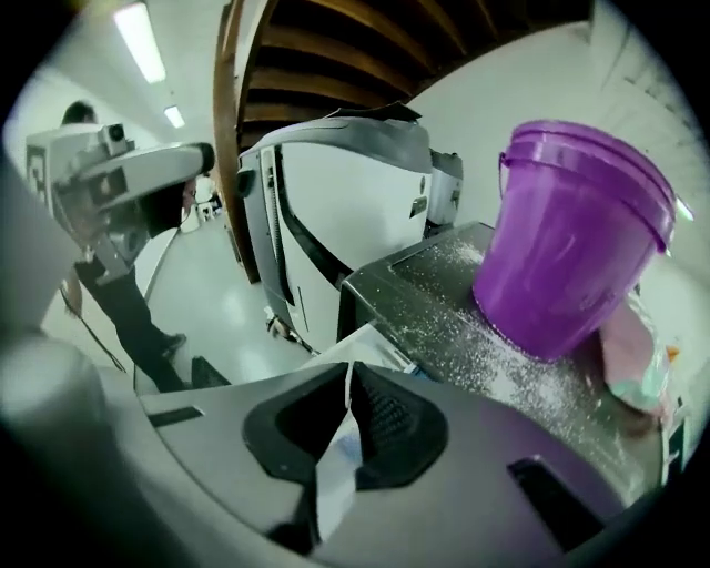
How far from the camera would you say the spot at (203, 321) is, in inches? 32.2 in.
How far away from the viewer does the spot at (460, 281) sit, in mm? I'd say 192 mm.
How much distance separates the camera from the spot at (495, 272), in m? It's about 0.139 m away.
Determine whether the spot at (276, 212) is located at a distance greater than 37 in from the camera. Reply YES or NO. NO
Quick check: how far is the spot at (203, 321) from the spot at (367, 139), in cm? Around 123.9 cm.
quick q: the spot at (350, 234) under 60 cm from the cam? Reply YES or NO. YES
